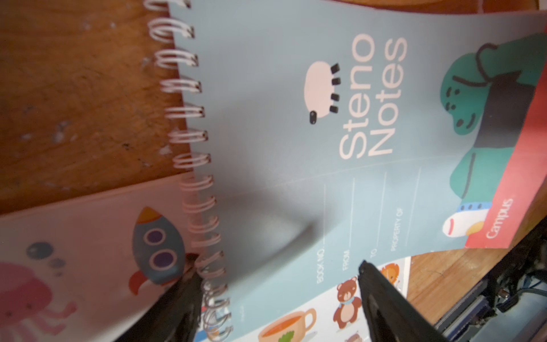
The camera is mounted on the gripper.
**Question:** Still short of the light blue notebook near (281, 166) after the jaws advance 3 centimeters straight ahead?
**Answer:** No

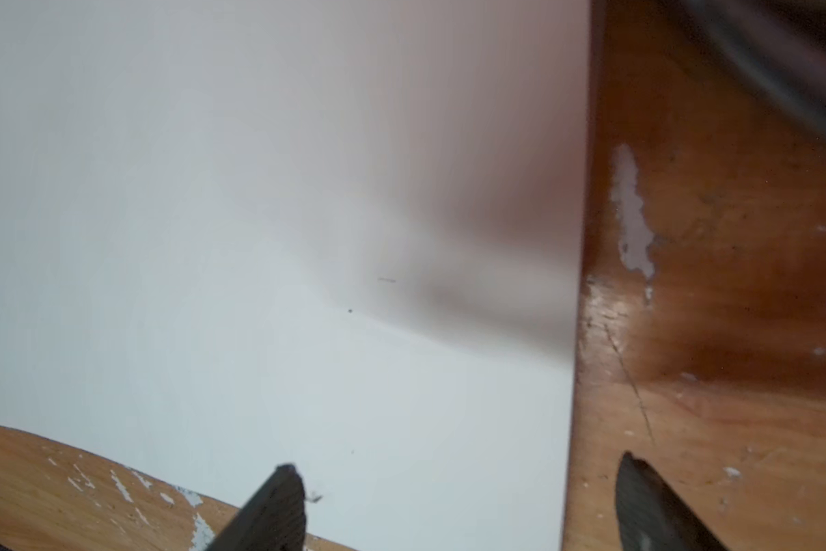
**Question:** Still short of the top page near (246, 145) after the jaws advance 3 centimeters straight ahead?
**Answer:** Yes

